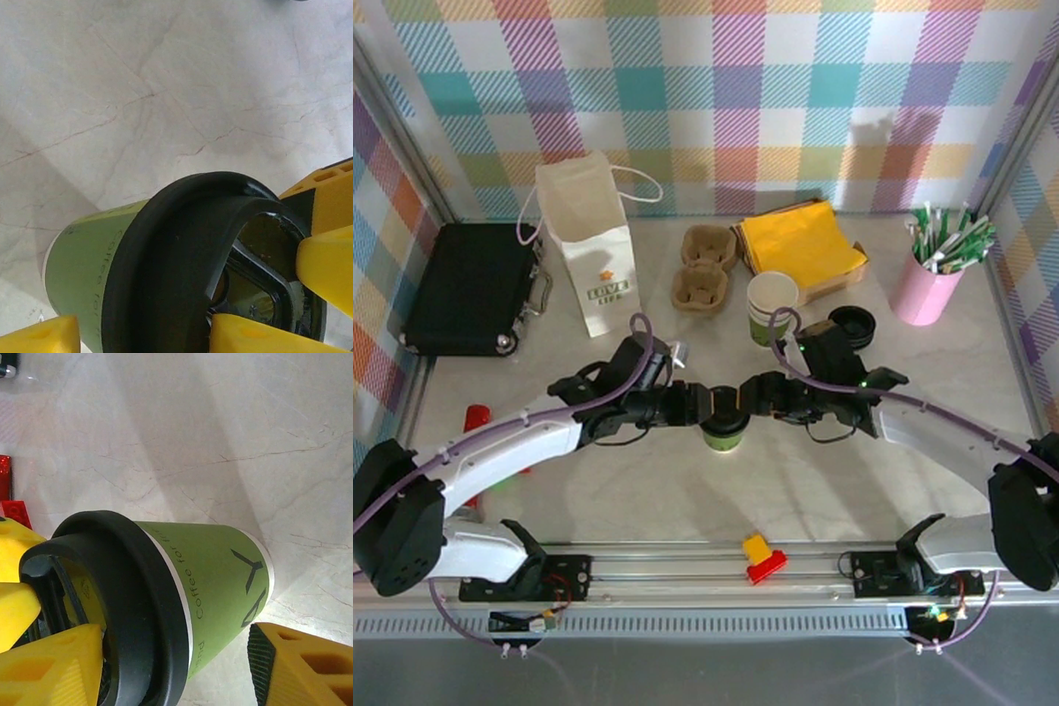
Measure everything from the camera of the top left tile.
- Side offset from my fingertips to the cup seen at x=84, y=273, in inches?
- 0.9 in left
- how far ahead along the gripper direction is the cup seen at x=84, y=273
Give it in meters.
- 0.046 m
